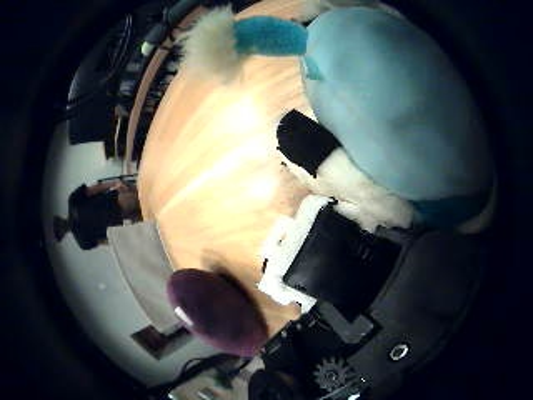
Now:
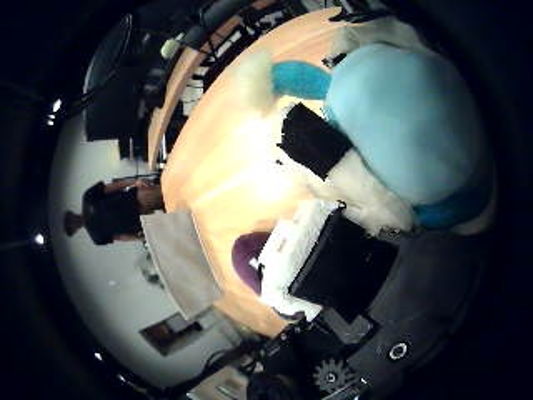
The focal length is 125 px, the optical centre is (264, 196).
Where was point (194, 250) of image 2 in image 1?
[159, 263]
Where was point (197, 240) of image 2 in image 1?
[162, 252]
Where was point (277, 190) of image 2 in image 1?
[217, 216]
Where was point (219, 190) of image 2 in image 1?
[171, 204]
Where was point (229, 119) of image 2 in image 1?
[177, 118]
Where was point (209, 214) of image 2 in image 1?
[167, 228]
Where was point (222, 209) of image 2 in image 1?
[175, 225]
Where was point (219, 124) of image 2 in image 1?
[170, 124]
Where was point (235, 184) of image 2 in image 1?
[181, 199]
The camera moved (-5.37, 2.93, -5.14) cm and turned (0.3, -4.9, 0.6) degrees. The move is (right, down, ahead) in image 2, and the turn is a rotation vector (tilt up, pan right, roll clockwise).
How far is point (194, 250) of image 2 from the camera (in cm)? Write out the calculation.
In image 1: (159, 263)
Lens distortion: too large to triangulate
Depth ≈ 32.6 cm
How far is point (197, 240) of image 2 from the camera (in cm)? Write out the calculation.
In image 1: (162, 252)
Lens distortion: too large to triangulate
Depth ≈ 34.4 cm
